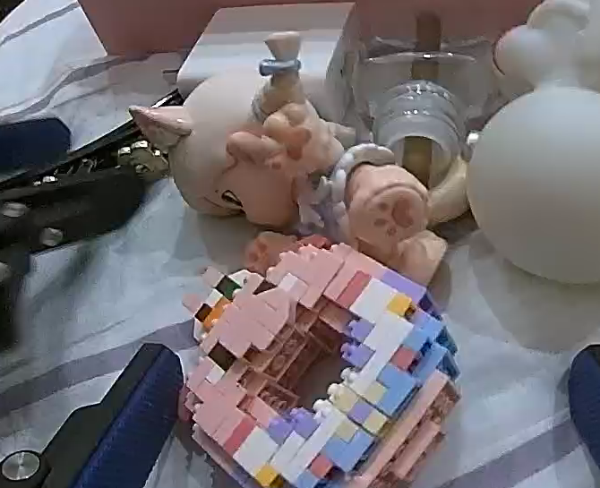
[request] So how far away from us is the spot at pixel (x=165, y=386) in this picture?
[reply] Roughly 4.3 in.
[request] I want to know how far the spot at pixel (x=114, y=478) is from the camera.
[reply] Roughly 3.3 in.
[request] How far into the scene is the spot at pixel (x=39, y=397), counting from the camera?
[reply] Roughly 5.1 in.
